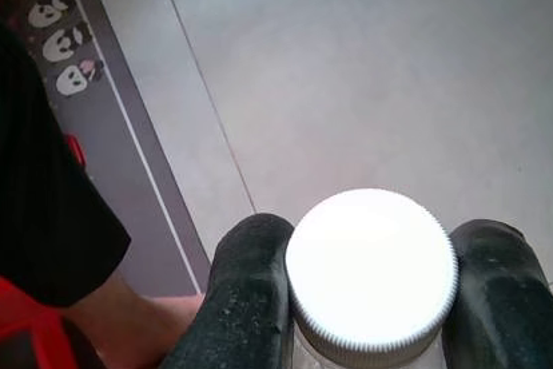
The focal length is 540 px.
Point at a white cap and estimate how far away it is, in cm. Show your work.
Position in the image: (370, 260)
Endpoints: (357, 191), (390, 367)
Size in pixels = sqrt((390 - 357)**2 + (367 - 191)**2) = 179 px
Physical size ~ 2.9 cm
Depth = focal length * physical size / size in pixels = 540 * 2.9 / 179 = 8.7 cm
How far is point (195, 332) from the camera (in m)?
0.066
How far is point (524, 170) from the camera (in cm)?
63.7
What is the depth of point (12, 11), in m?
0.791
